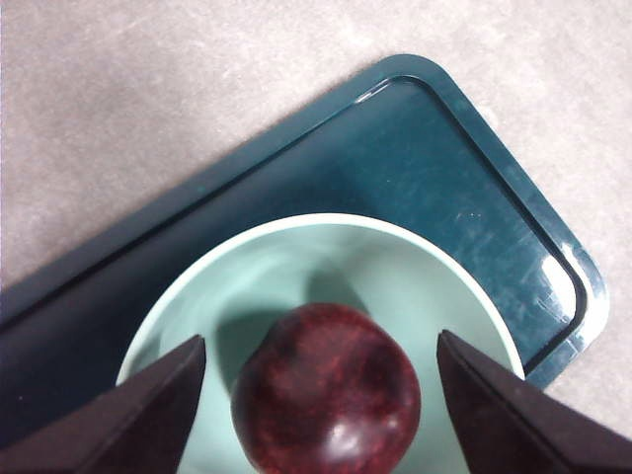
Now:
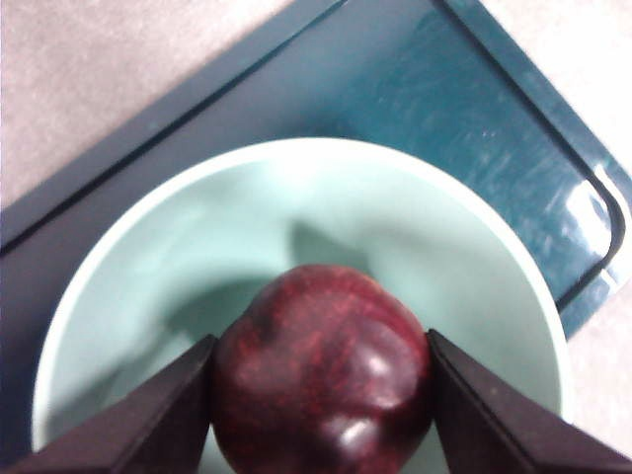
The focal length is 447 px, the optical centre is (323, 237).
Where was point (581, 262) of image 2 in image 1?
[549, 328]
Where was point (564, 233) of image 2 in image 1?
[536, 302]
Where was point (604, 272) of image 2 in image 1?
[569, 338]
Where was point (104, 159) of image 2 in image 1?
[156, 215]
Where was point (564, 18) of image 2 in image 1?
[541, 122]
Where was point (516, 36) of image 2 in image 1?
[501, 135]
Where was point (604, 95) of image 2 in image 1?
[572, 188]
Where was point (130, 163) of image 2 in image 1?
[178, 219]
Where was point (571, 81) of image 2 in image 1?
[545, 175]
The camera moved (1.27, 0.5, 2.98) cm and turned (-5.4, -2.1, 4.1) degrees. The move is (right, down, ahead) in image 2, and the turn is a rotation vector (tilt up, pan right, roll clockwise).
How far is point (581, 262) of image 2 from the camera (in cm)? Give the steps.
Same point in image 1: (549, 328)
Lens distortion: small
Corrected for the turn = (549, 328) rotated by (5.4, 2.1, -4.1) degrees = (571, 269)
Shift in x = 571 − 581 = -10 px
Pixels from centre = 571 − 323 = 248 px
Depth = (focal length × move right − pixels from centre × move ahead) ÷ shift = (447 × 1.27 − 248 × 2.98) ÷ (-10) = (567.69 − 739.04) ÷ (-10) = -171.35 ÷ (-10) = 17.1 cm
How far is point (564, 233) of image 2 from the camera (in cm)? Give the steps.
Same point in image 1: (536, 302)
Lens distortion: small
Corrected for the turn = (536, 302) rotated by (5.4, 2.1, -4.1) degrees = (557, 244)
Shift in y = 244 − 233 = 11 px
Pixels from centre = 244 − 237 = 7 px
Depth = (focal length × move down − pixels from centre × move ahead) ÷ shift = (447 × 0.5 − 7 × 2.98) ÷ 11 = (223.5 − 20.86) ÷ 11 = 202.64 ÷ 11 = 18.4 cm
